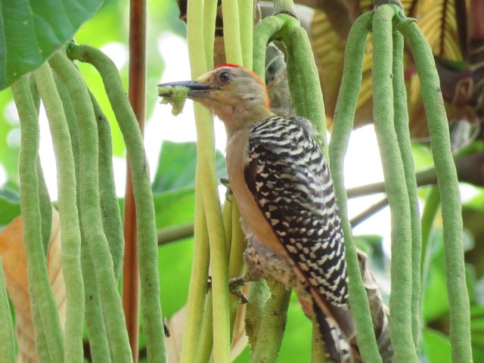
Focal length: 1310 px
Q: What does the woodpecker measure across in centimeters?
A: 5.1 cm
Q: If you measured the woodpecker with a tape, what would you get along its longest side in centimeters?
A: 17.0 cm
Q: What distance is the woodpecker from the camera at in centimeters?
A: 70.3 cm
